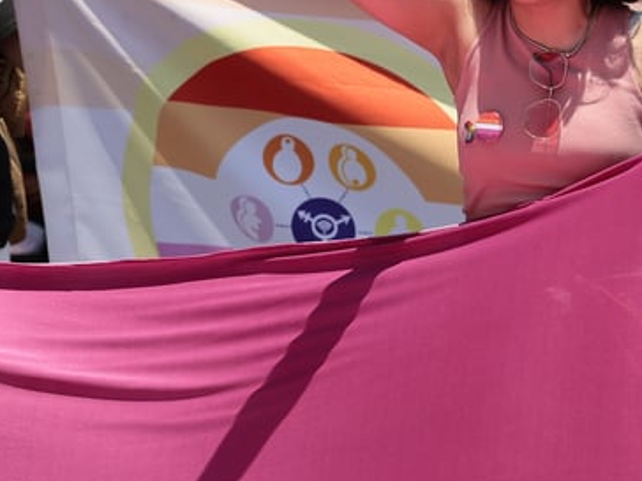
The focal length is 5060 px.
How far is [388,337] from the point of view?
28.4 feet

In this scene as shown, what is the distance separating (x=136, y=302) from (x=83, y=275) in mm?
188

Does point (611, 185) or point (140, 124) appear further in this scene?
point (140, 124)

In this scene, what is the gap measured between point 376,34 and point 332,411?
3.09 m

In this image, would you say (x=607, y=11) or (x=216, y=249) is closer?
(x=607, y=11)

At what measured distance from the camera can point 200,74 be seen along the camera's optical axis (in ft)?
38.7

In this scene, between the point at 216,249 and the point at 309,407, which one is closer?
the point at 309,407

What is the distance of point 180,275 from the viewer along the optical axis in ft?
30.5

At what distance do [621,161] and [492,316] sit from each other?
19.2 inches

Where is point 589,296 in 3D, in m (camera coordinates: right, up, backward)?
(0.44, -0.09, -8.35)

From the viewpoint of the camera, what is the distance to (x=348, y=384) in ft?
28.3

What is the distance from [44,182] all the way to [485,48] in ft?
10.0

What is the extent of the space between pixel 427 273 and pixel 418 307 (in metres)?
0.10

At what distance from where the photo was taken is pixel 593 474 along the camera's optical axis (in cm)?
798

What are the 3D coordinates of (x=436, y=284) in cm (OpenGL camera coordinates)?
(20, -8, -872)

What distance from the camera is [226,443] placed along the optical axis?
866 centimetres

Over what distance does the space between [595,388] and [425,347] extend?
0.49m

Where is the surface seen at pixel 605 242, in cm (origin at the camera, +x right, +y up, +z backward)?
(48, 0, -845)

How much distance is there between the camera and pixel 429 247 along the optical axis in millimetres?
8836

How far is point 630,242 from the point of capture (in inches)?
331

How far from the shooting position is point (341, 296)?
8.89m
